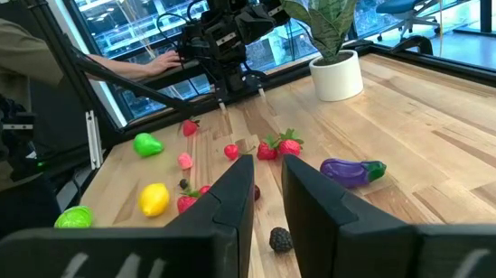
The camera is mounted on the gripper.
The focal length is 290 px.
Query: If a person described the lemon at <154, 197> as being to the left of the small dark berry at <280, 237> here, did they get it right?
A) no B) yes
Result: B
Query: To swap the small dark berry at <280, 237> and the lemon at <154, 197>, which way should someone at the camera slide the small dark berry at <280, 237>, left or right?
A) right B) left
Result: B
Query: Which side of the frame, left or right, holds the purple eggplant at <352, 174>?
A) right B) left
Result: A
